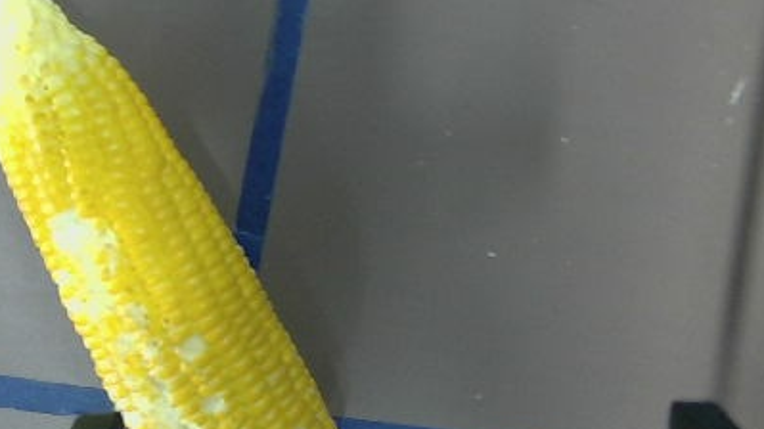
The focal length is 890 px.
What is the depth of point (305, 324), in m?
0.285
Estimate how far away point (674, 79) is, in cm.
30.1
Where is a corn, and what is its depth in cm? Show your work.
Pixel: (198, 364)
Edges: (64, 302), (218, 217)
Size in the image = sqrt((218 - 64)^2 + (302 - 217)^2) = 176 px
True size: about 4.6 cm
Distance from the camera = focal length * true size / size in the image = 890 * 4.6 / 176 = 23.3 cm
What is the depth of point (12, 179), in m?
0.234
